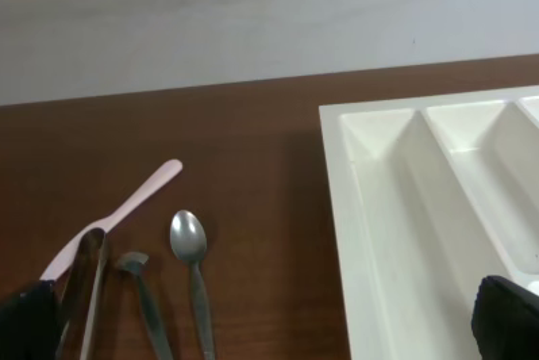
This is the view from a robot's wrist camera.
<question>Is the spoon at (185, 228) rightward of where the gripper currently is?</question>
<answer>no</answer>
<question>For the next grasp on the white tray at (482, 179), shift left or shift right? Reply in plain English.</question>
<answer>To center on the white tray at (482, 179), the arm must translate right.</answer>
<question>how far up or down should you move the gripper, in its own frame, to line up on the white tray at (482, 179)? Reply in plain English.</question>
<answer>In the tool frame, the vertical correction needed to align with the white tray at (482, 179) is 4.8 inches down.</answer>
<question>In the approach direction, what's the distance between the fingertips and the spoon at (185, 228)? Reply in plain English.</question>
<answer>The axial distance from the jaws to the spoon at (185, 228) is 7.9 inches.</answer>
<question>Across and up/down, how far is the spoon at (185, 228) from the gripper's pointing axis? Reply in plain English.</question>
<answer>To center the spoon at (185, 228) on the tool axis, the gripper moves 2.5 inches left and 5.1 inches down.</answer>
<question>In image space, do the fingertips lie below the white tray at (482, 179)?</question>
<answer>Yes.</answer>
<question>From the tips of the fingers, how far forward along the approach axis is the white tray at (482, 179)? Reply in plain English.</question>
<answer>The forward distance from the fingertips along the approach axis to the white tray at (482, 179) is 10.2 inches.</answer>
